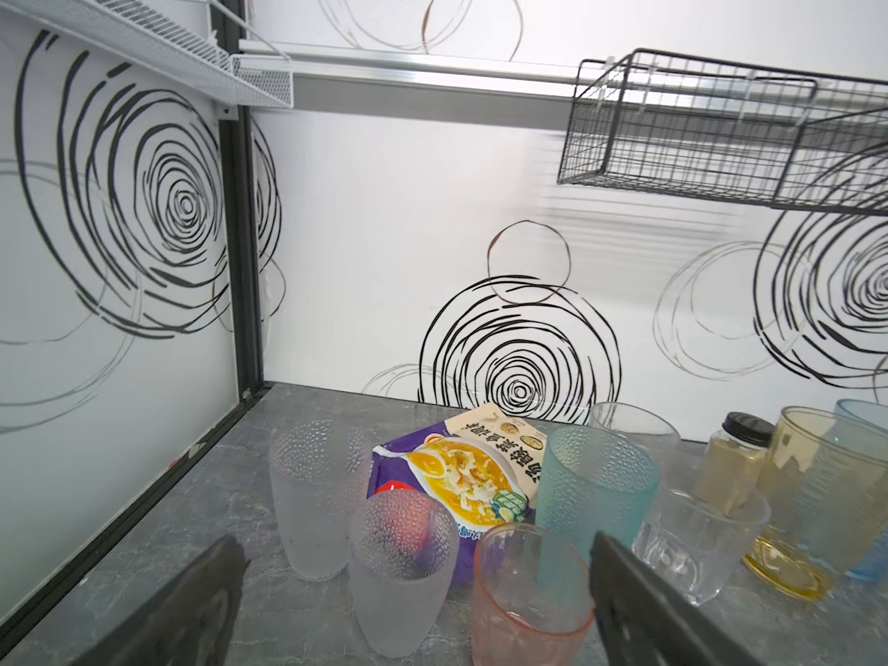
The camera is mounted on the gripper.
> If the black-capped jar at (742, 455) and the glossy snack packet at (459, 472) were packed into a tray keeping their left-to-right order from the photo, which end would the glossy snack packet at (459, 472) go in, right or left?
left
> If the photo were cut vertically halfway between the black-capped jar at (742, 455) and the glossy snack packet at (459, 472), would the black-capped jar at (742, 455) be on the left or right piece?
right
